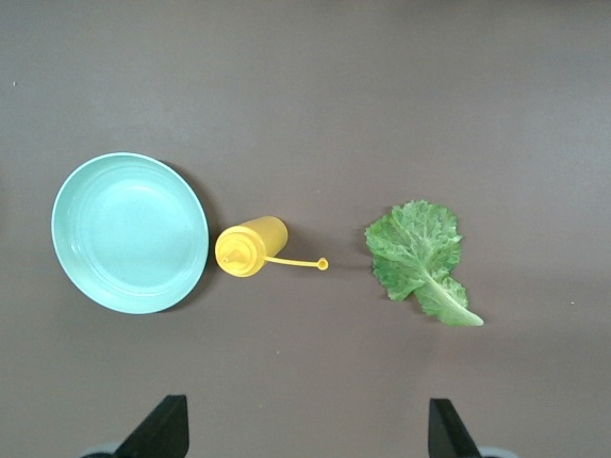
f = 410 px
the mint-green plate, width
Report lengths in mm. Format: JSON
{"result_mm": 199}
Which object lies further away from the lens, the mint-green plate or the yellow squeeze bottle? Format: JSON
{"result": "mint-green plate"}
